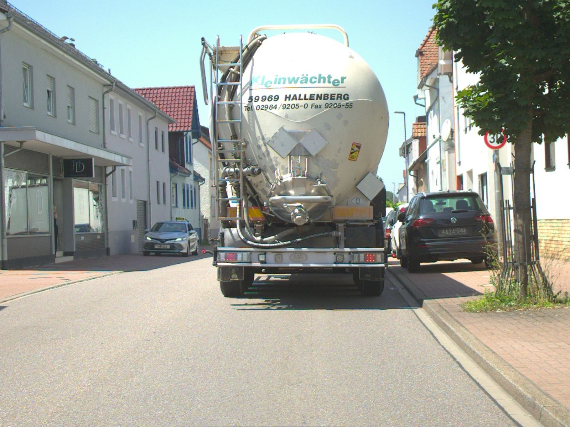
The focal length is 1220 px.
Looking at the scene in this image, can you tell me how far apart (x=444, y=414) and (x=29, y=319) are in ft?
30.9

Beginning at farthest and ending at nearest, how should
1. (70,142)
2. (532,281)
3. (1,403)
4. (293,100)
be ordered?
(70,142), (293,100), (532,281), (1,403)

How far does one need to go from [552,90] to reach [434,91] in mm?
47063

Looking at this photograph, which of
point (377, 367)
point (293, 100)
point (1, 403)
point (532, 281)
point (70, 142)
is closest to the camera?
point (1, 403)

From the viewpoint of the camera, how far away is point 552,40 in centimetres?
1566

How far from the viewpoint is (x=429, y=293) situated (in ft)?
61.8

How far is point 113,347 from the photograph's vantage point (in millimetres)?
12291

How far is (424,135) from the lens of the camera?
78.8 meters

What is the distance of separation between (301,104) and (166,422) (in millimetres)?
8452

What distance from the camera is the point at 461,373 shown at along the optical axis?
34.3 feet

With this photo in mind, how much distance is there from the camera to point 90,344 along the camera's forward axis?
42.2ft

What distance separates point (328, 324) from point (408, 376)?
442 cm

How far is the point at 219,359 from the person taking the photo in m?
11.4

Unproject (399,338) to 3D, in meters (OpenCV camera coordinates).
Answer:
(1.23, 1.32, 13.06)

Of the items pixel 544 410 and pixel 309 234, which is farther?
pixel 309 234

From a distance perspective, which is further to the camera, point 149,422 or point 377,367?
point 377,367

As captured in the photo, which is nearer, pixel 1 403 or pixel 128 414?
pixel 128 414

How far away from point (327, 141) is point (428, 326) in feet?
10.0

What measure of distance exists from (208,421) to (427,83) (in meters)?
55.3

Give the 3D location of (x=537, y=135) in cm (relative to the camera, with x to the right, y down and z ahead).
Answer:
(304, -94, 1475)

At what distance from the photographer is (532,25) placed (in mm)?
13957

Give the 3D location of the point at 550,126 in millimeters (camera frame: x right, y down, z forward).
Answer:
(3309, -1073, 15270)

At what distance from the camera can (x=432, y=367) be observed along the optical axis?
35.2ft
